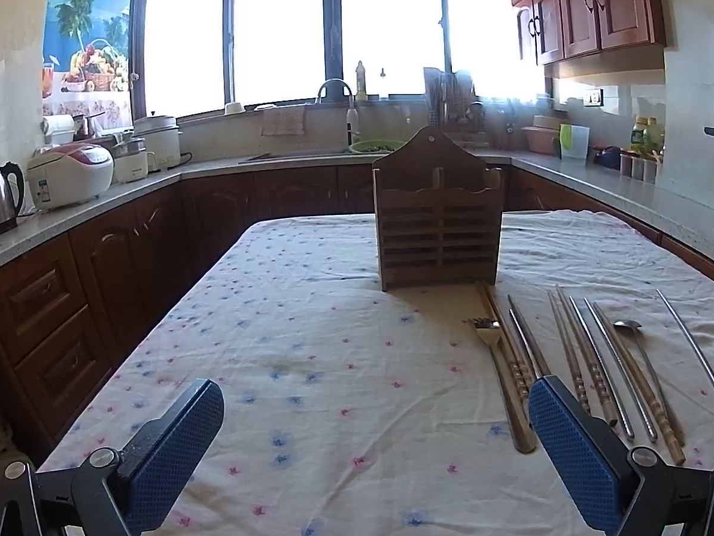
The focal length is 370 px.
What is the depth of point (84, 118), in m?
1.298
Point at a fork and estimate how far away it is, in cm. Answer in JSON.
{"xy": [496, 353], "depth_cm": 30.3}
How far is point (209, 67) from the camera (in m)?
1.887
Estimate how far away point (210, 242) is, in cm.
155.6
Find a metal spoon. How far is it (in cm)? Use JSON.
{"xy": [628, 326], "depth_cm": 31.8}
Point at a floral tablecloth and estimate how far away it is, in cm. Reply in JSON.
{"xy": [331, 420], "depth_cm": 23.9}
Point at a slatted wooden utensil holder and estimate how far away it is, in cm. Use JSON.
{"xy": [438, 215], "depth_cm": 39.9}
